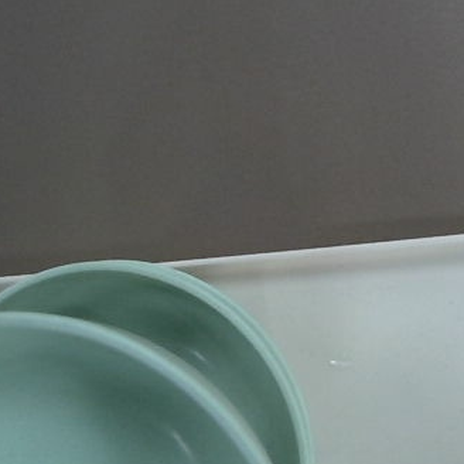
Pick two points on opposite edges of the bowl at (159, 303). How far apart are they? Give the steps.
Actual size ≈ 13.2 cm
Edge pixels: (52, 269), (312, 445)
Size in pixels = √((312 − 52)² + (445 − 269)²) = 314 px
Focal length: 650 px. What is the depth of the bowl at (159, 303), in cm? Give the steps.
Depth = focal length × actual size / size in pixels = 650 × 13.2 / 314 = 27.3 cm
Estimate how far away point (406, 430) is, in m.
0.26
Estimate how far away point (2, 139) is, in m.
0.30
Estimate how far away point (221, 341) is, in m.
0.27
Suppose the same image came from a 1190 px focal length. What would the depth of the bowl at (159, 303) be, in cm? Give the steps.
Depth = focal length × actual size / size in pixels = 1190 × 13.2 / 314 = 50.0 cm
